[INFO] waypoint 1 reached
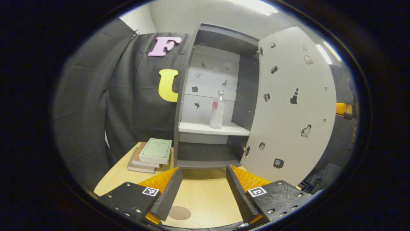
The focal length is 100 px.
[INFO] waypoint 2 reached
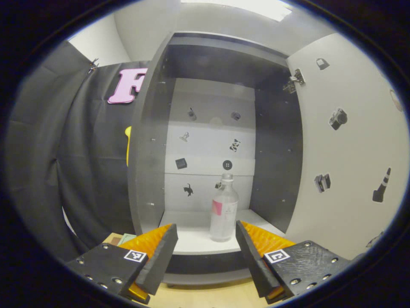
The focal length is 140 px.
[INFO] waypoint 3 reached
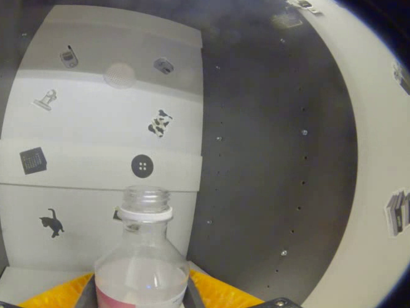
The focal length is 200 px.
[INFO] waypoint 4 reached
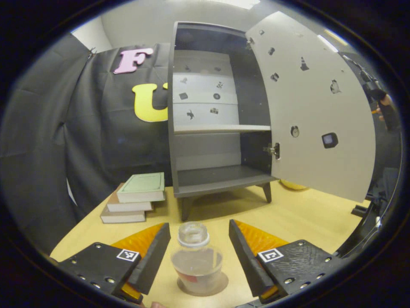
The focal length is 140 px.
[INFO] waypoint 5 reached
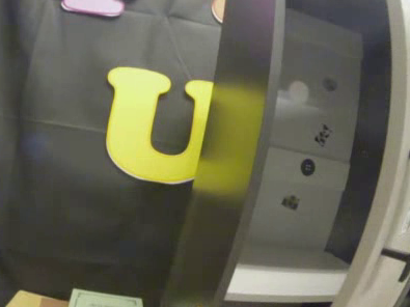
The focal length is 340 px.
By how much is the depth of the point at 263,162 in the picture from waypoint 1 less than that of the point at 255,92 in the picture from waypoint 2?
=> 21.1 cm
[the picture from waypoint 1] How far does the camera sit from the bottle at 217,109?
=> Around 46.8 cm
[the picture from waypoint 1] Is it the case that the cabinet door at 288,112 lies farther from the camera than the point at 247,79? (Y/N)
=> N
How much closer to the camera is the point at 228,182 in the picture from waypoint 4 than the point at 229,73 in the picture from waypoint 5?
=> 13.5 cm
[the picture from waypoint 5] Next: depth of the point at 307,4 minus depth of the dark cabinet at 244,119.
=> Around 18.3 cm
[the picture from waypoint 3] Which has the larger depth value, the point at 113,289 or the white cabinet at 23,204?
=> The white cabinet at 23,204
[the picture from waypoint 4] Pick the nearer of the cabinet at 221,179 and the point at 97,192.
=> The cabinet at 221,179
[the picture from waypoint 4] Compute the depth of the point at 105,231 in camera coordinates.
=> Around 29.5 cm
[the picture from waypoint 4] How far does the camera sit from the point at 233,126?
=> Around 43.3 cm
